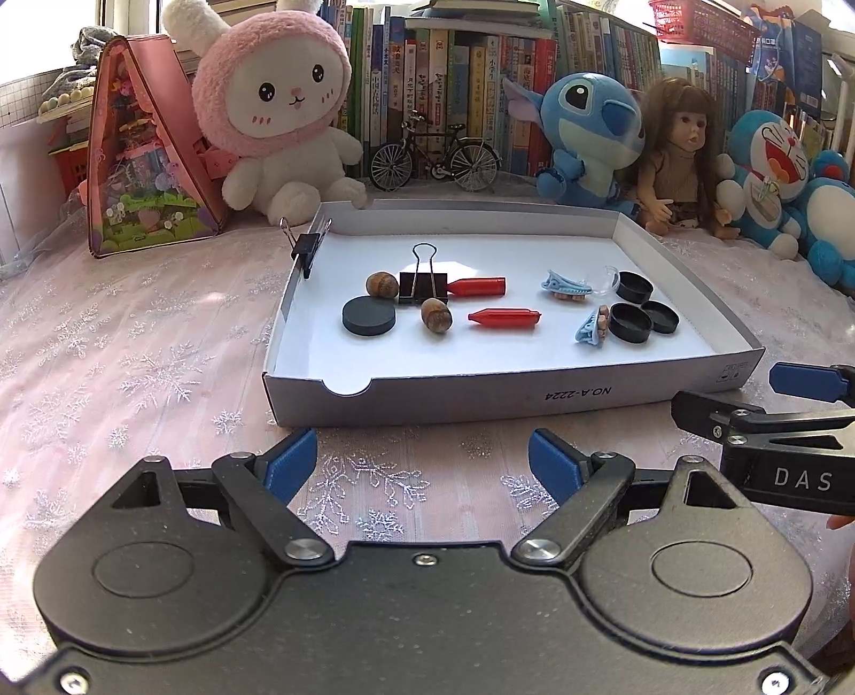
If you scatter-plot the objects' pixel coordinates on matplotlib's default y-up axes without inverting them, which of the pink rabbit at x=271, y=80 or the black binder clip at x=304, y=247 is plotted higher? the black binder clip
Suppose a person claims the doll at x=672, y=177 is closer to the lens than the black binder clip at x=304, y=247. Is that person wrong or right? wrong
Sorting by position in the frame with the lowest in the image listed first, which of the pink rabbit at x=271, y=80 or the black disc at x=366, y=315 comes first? the black disc
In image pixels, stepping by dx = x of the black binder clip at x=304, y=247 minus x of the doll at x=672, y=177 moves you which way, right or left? left
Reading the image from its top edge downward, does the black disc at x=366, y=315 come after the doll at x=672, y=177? yes
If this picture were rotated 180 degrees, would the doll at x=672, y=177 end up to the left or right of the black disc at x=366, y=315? left
